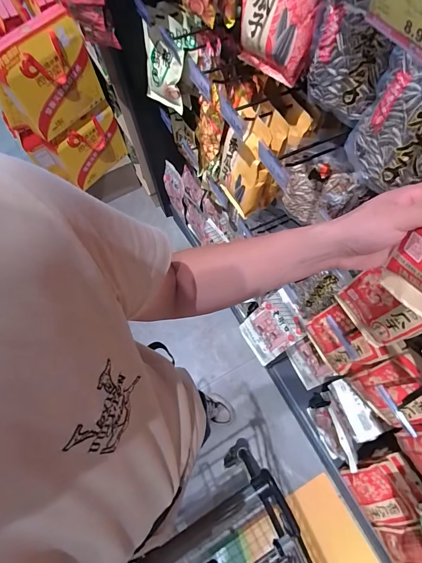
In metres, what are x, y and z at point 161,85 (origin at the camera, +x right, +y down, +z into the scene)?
(-0.152, -0.607, 0.992)

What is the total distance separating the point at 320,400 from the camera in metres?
1.22

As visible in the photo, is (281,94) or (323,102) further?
(281,94)

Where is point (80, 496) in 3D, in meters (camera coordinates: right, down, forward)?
(-0.094, 0.154, 0.239)

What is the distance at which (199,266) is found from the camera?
381 mm

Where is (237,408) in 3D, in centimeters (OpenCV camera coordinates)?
(11.3, 52.9, 137.8)

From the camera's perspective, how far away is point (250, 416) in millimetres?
1366

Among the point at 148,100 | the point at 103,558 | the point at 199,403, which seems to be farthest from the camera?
the point at 148,100

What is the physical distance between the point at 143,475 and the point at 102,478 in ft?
0.26

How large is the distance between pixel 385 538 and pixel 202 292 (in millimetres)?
1138

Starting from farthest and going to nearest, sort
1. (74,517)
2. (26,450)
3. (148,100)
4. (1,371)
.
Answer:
(148,100), (74,517), (26,450), (1,371)

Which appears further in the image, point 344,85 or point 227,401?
point 227,401

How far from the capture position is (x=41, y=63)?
1092 millimetres

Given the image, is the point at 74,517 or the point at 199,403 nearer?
the point at 74,517

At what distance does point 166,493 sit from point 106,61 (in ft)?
4.00

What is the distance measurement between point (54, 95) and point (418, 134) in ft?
4.19

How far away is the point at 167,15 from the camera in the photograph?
85.7 centimetres

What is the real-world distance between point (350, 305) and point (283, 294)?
52.0cm

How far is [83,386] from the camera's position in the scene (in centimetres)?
20.8

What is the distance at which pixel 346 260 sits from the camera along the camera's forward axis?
327 mm

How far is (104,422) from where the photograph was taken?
0.776 ft

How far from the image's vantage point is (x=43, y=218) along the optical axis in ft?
0.55

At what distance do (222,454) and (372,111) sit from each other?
1.26 m
